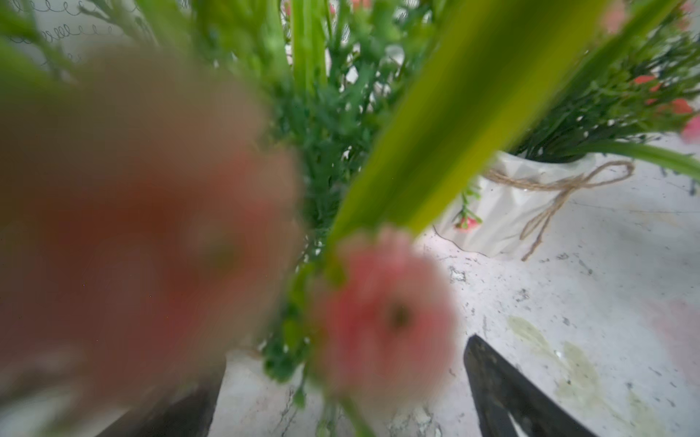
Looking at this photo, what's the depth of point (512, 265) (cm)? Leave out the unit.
18.4
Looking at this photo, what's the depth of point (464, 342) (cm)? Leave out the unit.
15.1
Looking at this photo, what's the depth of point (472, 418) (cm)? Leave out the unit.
12.9
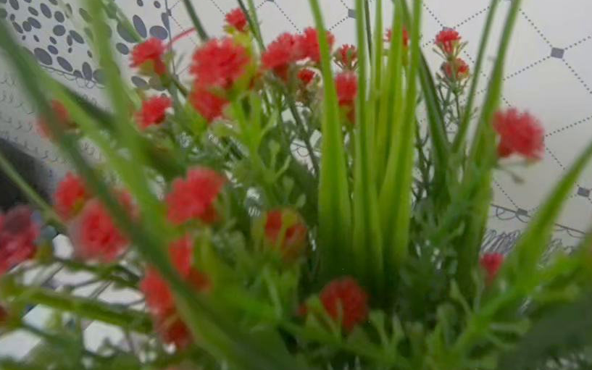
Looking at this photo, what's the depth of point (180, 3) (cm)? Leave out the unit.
40.3
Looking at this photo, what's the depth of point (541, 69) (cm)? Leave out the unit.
27.7
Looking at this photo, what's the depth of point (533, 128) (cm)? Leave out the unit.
7.3
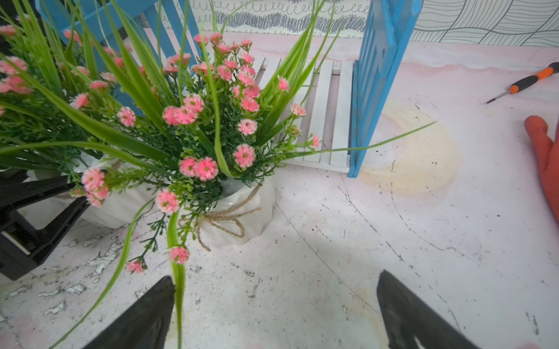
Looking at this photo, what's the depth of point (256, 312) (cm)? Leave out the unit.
18.9
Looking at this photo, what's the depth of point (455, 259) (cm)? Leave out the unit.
20.4
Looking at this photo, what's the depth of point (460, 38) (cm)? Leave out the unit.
41.7
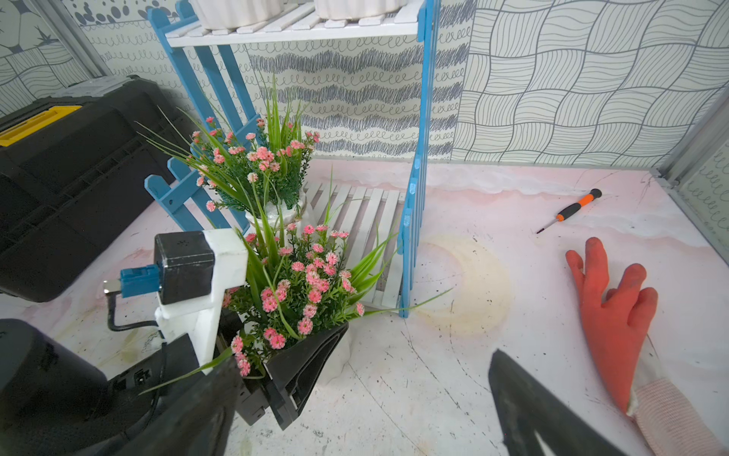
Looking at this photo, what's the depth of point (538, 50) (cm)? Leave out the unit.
40.5
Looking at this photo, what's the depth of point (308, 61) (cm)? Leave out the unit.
48.7
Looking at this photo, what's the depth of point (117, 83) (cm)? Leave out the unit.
49.3
